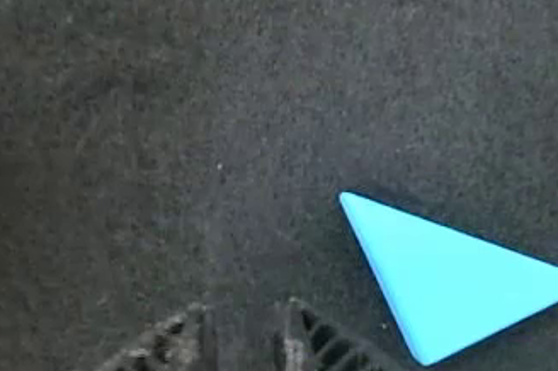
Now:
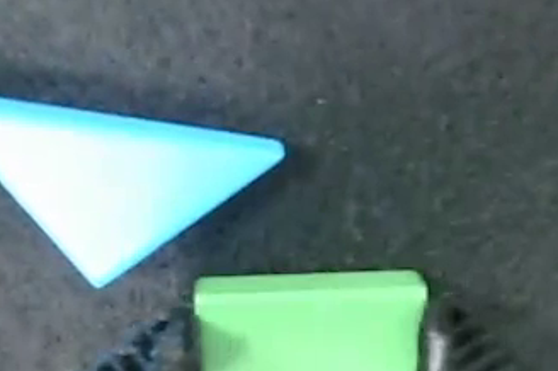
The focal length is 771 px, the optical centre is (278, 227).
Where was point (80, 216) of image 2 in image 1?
[430, 303]
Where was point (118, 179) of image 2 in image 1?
[465, 278]
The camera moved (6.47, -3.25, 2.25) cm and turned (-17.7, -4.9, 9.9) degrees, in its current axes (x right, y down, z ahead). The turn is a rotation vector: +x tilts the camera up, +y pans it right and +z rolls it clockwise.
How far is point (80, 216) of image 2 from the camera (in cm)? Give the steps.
In image 1: (430, 303)
Lens distortion: small
Corrected for the turn = (430, 303) rotated by (17.7, 4.9, -9.9) degrees = (495, 27)
Disparity in x = 495 − 80 = 415 px
Pixels from centre = 495 − 278 = 217 px
Depth = (focal length × move right − pixels from centre × move ahead) / disparity = (771 × 6.47 − 217 × 2.25) / 415 = (4988.37 − 488.25) / 415 = 4500.12 / 415 = 10.8 cm
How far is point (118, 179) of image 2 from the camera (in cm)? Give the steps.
In image 1: (465, 278)
Lens distortion: small
Corrected for the turn = (465, 278) rotated by (17.7, 4.9, -9.9) degrees = (530, -6)
Disparity in x = 530 − 118 = 412 px
Pixels from centre = 530 − 278 = 252 px
Depth = (focal length × move right − pixels from centre × move ahead) / disparity = (771 × 6.47 − 252 × 2.25) / 412 = (4988.37 − 567) / 412 = 4421.37 / 412 = 10.7 cm
